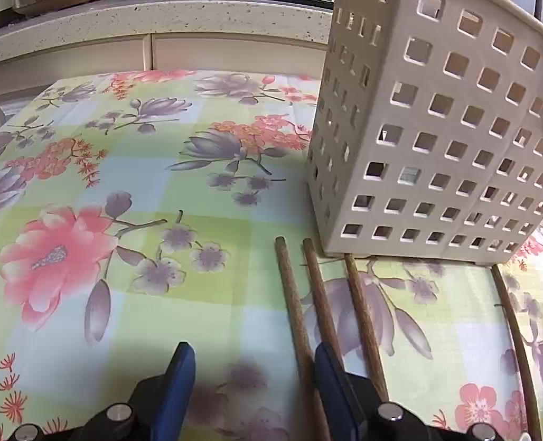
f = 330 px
Query: How much distance lies between the spot at (255, 137) and the basket at (442, 135), point to point? Tell me briefly.
Result: Estimated: 16.5 centimeters.
Query: Which of the two, the spot at (255, 137) or the basket at (442, 135), is further from the camera? Answer in a sentence.
Result: I'd go with the spot at (255, 137).
Query: Of the spot at (232, 184) and the spot at (5, 374), is the latter farther from the camera?
Result: Nope
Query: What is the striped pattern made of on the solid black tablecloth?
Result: The tablecloth isn't black or striped; it's pastel with flowers.
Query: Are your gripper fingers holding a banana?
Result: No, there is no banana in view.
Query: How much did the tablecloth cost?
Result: I can't tell the tablecloth's price from a photo.
